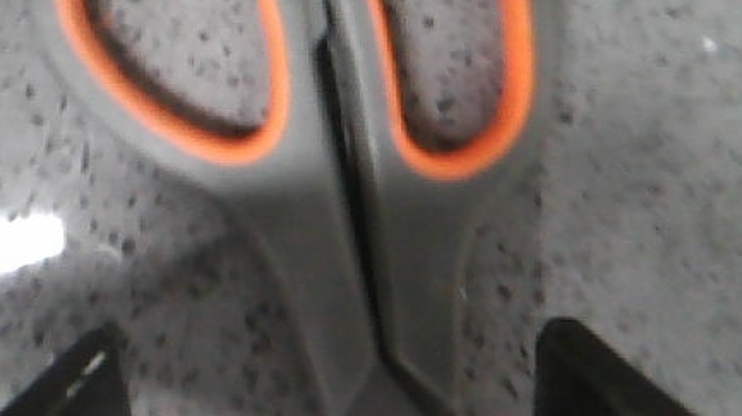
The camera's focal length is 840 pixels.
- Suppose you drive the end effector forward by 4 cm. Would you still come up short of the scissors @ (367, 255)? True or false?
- false
